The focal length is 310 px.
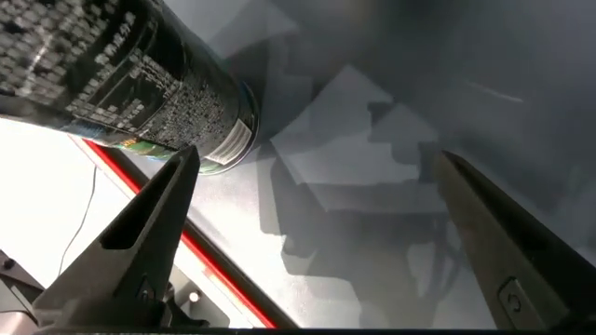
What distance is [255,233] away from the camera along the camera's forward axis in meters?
0.20

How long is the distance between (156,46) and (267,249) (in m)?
0.14

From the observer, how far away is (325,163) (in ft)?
0.65

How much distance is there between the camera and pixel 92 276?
0.220 ft

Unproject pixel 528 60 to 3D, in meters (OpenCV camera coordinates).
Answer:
(0.151, -0.070, 0.196)

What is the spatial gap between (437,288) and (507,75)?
0.14 metres

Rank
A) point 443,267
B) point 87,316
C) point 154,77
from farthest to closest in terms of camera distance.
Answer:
point 443,267
point 154,77
point 87,316

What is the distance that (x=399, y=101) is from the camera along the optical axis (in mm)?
200

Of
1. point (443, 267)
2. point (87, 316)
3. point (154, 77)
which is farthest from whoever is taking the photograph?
point (443, 267)

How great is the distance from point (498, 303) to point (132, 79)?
0.12 metres

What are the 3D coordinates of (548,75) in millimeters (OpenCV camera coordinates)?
(162, -58, 193)

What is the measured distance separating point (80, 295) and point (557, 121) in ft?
0.82

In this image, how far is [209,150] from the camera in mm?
153

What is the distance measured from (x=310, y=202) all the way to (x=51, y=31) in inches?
6.16

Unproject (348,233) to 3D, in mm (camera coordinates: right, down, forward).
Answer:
(33, 42, 191)

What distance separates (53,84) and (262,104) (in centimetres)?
14.9

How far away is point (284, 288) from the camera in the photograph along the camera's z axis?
0.623ft

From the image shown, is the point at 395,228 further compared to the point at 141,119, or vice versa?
the point at 395,228

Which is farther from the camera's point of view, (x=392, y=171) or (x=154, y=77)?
(x=392, y=171)

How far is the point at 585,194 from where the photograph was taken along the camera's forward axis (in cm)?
18.0

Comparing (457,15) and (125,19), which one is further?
(457,15)

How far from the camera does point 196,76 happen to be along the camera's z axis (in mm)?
107

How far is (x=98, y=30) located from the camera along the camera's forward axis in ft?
0.21
